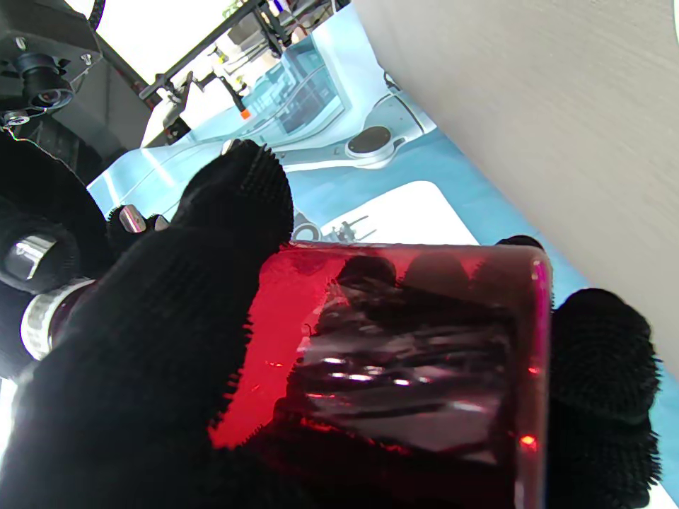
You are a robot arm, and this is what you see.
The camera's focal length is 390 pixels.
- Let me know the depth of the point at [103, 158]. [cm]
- It's roughly 428.8 cm from the lens.
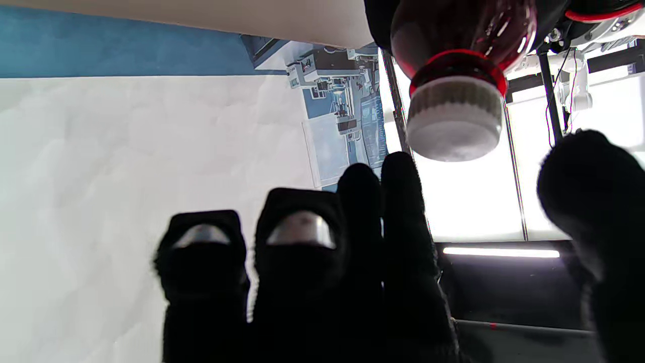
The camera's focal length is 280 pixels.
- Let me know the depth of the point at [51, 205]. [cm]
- It's roughly 39.0 cm from the lens.
